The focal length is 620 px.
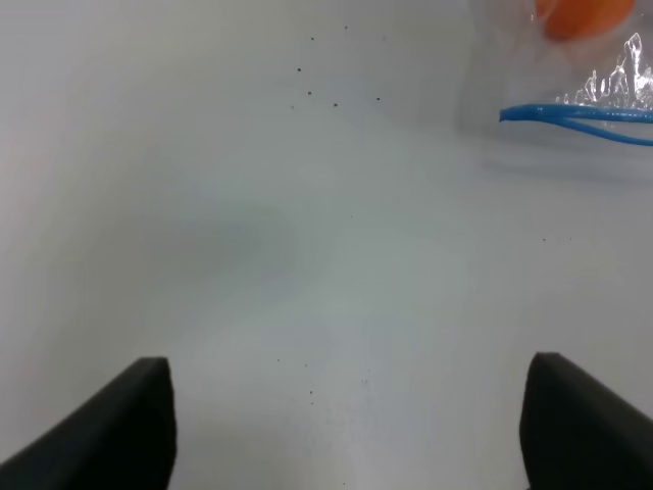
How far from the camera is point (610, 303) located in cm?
32.4

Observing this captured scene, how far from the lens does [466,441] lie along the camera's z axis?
1.020 ft

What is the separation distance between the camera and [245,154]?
1.116ft

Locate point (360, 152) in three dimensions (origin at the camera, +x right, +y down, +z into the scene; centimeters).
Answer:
(1.9, -4.9, 34.0)

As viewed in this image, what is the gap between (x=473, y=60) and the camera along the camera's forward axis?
350 mm

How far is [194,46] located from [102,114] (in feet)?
0.210

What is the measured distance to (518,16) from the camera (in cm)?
35.5

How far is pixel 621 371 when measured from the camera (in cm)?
31.7

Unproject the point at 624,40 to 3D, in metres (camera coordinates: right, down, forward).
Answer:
(0.167, -0.112, 0.350)

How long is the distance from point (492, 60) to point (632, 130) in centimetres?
8.4

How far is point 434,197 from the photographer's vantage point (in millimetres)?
335

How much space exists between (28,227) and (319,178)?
0.516 feet

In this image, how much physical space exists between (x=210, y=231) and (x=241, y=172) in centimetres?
3.6

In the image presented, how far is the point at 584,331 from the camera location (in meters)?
0.321

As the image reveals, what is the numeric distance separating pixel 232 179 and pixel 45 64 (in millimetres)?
126

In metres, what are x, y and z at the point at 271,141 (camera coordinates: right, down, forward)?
(-0.029, -0.055, 0.342)

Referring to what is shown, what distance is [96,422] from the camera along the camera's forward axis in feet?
0.292

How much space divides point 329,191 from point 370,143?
1.41 inches
